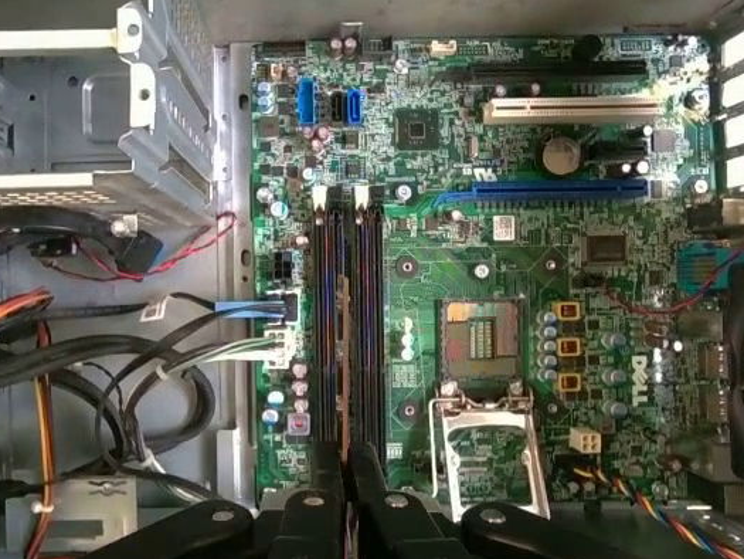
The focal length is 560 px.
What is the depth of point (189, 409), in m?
0.306
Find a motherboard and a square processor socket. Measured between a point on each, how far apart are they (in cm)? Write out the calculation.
Motherboard: at (486, 260), depth ≈ 29.3 cm
Square processor socket: at (479, 331), depth ≈ 29.3 cm
Gap across the image ≈ 3.7 cm
Depth gap = 29.3 - 29.3 = 0.0 cm
Distance = √(gap across the image² + depth gap²) = √(3.7² + 0.0²) = 3.7 cm
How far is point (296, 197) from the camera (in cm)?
29.2
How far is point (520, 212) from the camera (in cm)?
29.3
